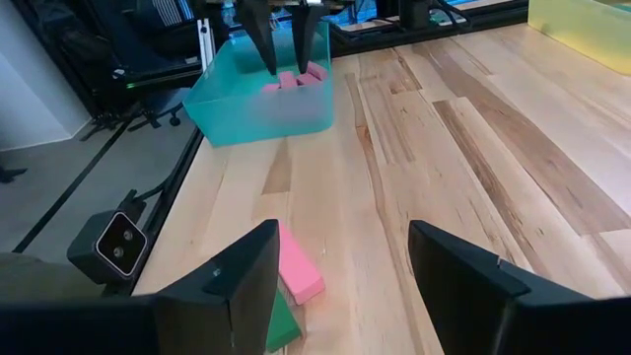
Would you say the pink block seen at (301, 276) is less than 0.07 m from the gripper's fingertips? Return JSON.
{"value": false}
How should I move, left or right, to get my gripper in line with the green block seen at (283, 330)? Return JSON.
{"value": "left"}
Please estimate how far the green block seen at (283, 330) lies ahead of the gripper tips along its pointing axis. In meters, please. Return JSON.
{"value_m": 0.063}
